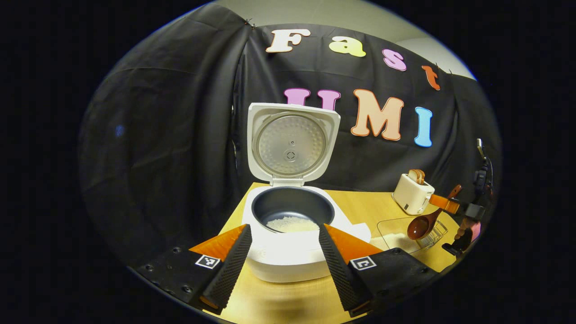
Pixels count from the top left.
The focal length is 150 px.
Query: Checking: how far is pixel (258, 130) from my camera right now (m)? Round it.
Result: 0.32 metres
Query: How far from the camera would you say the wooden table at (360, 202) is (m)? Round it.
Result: 0.59 metres
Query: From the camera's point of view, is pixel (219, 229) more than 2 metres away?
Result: no
